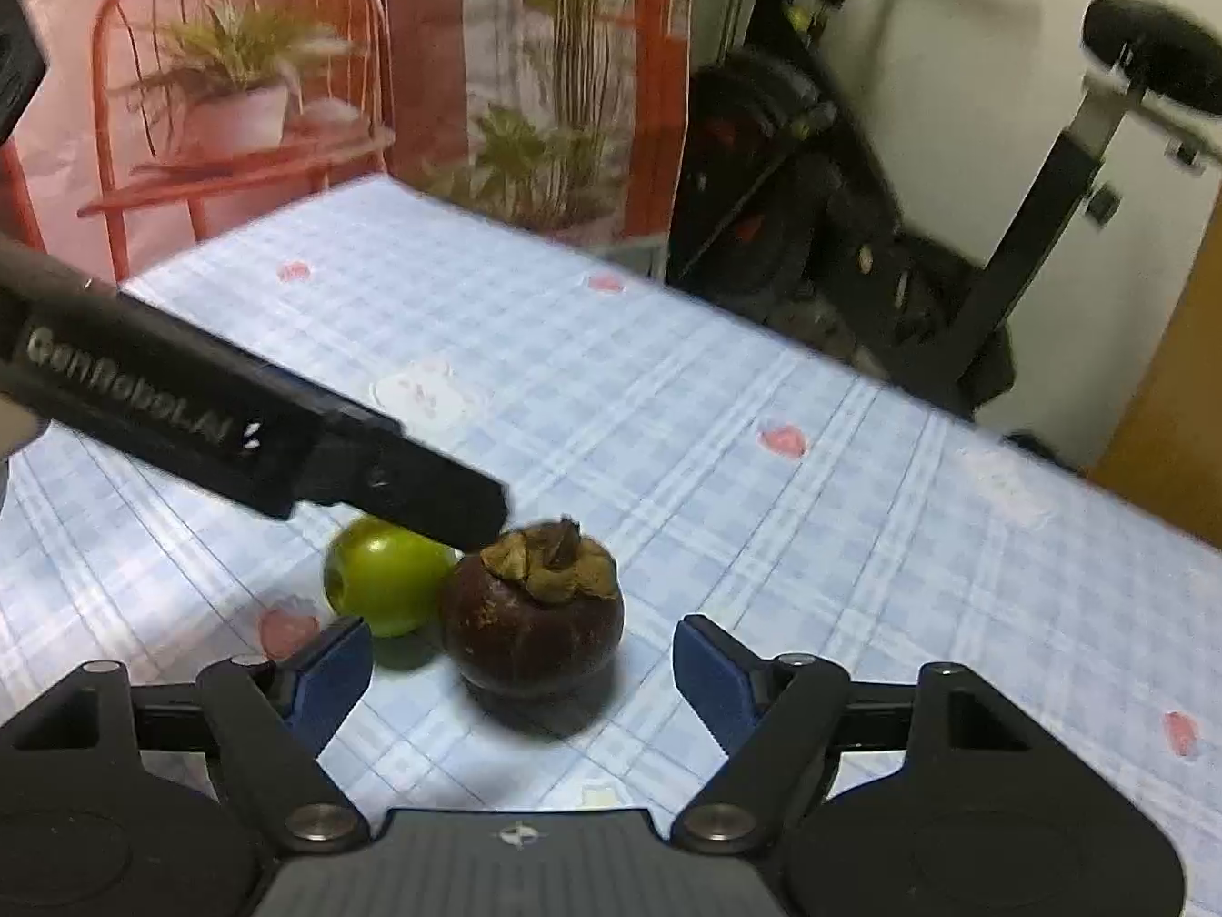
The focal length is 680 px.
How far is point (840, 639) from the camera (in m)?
0.221
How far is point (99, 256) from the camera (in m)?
0.769
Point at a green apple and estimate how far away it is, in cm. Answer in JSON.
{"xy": [385, 575], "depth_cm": 20.0}
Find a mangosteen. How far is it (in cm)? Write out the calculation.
Position in the image: (531, 612)
Edge pixels: (454, 658), (616, 569)
Apparent size = √((616 − 454)² + (658 − 569)²) = 185 px
True size ≈ 5.2 cm
Depth = focal length × true size / apparent size = 680 × 5.2 / 185 = 19.1 cm
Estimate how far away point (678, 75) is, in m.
0.945
